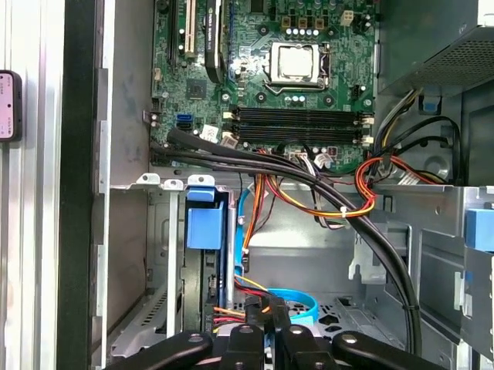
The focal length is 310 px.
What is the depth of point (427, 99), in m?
0.347
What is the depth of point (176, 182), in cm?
19.6
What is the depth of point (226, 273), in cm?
21.0
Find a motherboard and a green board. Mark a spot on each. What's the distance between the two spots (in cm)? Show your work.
Motherboard: pixel (270, 75), depth ≈ 33.2 cm
Green board: pixel (177, 95), depth ≈ 33.5 cm
Gap across the image ≈ 10.4 cm
Depth gap = 33.5 - 33.2 = 0.3 cm
Straight-line distance = √(gap across the image² + depth gap²) = √(10.4² + 0.3²) = 10.4 cm
